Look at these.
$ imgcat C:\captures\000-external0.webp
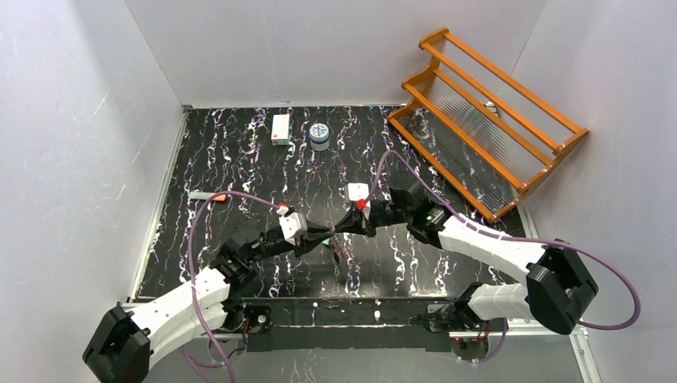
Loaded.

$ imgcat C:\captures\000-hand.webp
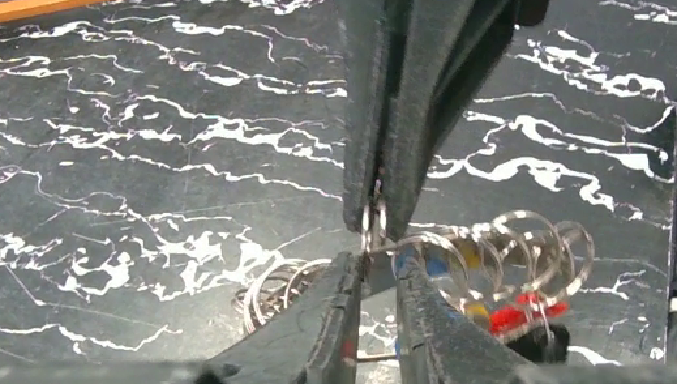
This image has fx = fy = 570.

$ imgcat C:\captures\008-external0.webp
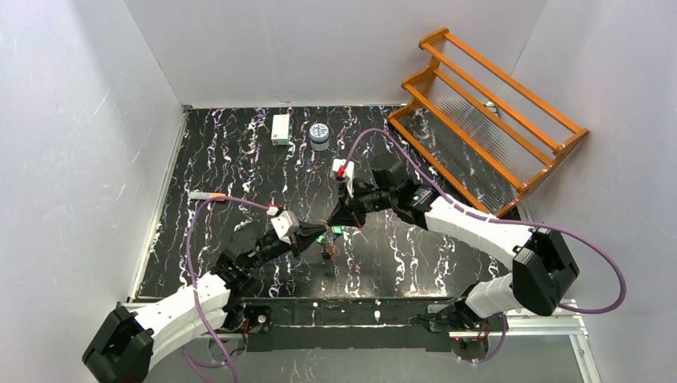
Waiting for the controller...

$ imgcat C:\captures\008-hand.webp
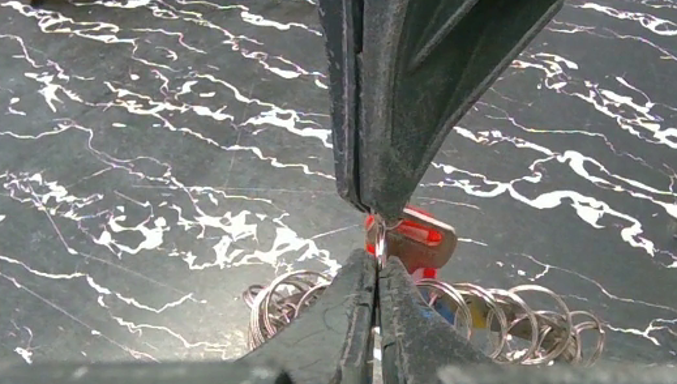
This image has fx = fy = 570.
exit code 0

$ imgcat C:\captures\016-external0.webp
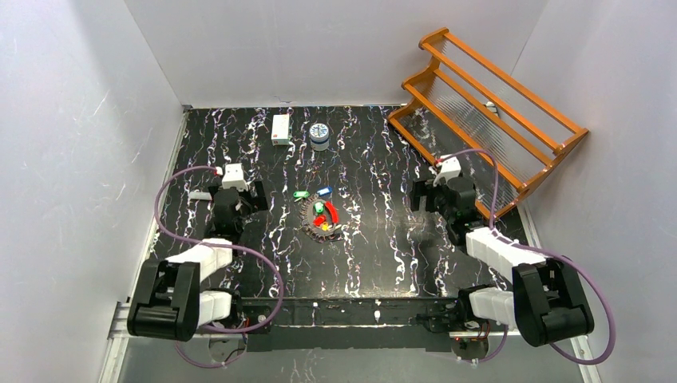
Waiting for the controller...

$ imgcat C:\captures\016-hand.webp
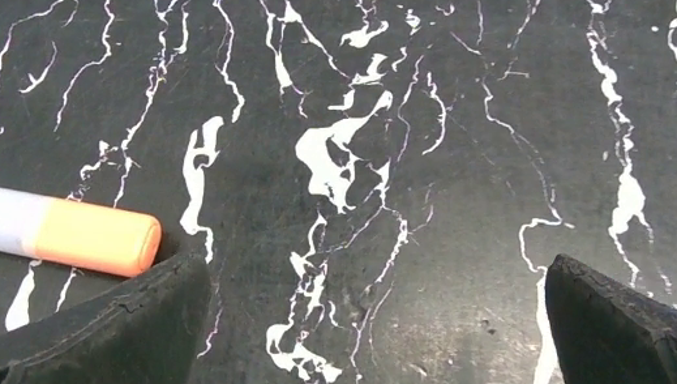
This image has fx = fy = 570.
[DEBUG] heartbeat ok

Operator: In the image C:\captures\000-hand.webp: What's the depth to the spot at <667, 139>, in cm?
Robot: 36.8
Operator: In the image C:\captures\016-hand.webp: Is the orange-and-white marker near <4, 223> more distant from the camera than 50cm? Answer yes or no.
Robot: No.
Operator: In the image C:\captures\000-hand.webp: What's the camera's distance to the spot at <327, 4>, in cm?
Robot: 51.5
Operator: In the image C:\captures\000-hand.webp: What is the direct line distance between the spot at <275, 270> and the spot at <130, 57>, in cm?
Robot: 26.7
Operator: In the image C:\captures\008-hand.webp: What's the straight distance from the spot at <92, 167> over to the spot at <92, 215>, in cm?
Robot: 4.4
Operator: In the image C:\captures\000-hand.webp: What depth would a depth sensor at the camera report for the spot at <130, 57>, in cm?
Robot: 50.1
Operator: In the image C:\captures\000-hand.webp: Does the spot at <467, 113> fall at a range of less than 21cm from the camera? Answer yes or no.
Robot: No.
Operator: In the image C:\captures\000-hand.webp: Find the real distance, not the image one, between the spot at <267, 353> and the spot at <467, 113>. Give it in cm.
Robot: 35.2
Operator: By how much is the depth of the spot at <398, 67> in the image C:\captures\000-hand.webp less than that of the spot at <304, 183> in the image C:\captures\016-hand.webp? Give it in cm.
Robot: 9.8
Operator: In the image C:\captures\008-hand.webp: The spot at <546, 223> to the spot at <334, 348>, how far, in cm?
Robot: 30.0
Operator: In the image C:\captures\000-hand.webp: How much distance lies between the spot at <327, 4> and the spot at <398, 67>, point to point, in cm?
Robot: 40.6
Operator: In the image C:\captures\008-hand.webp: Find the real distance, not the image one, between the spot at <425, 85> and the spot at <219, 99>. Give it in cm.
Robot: 33.9
